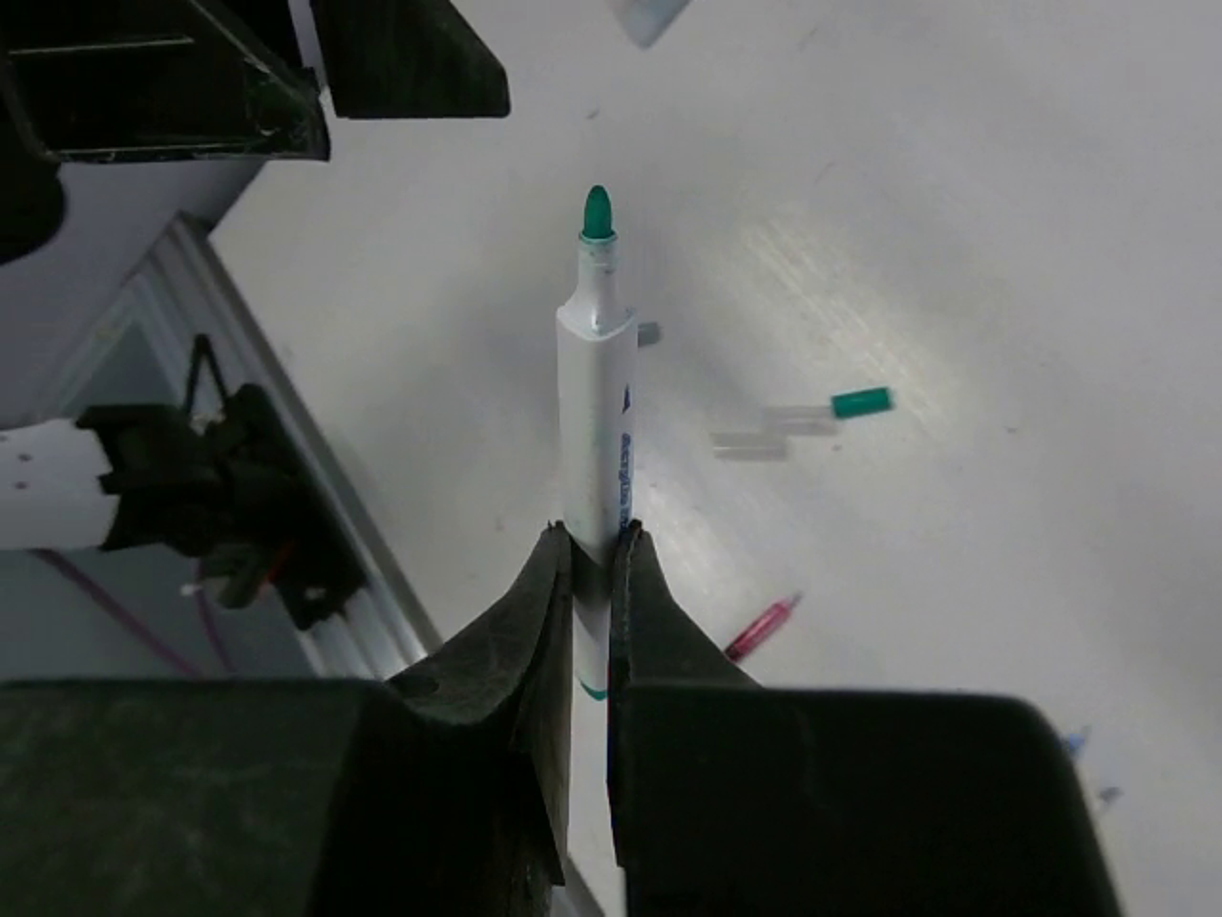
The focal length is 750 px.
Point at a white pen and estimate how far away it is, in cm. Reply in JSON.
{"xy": [596, 325], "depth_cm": 10.8}
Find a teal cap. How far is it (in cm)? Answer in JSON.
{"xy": [600, 230], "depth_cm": 10.3}
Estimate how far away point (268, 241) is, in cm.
62.2
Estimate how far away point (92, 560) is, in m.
0.667
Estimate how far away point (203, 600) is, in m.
0.601
